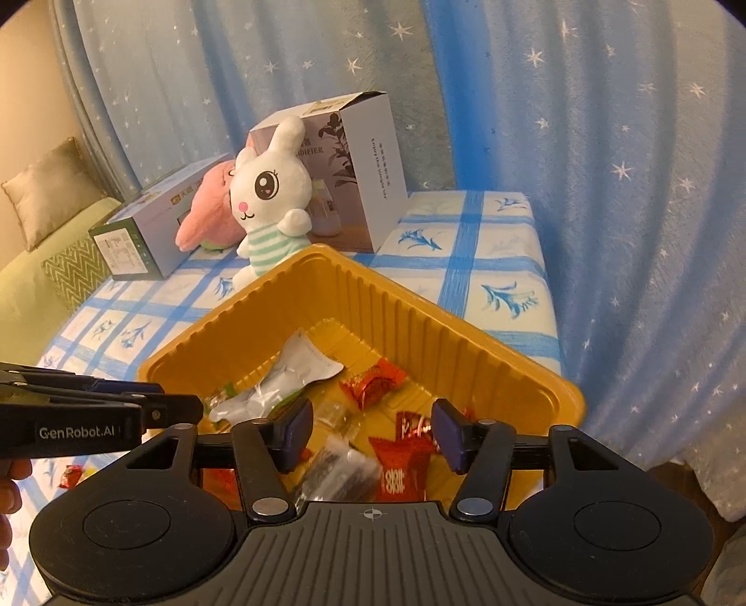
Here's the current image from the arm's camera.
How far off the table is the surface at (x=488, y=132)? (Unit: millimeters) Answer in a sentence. It's 90 mm up.
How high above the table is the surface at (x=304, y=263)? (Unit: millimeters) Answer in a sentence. It's 62 mm up.
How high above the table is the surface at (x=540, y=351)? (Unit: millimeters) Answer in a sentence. Its height is 0 mm.
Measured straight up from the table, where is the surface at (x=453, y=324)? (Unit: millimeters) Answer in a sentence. It's 67 mm up.
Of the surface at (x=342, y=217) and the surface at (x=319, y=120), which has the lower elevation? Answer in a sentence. The surface at (x=342, y=217) is lower.
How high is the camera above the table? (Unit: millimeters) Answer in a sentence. The camera is at 224 mm.
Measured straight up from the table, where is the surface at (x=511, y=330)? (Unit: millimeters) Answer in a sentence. It's 0 mm up.
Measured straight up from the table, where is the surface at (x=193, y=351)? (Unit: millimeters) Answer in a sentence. Its height is 50 mm.
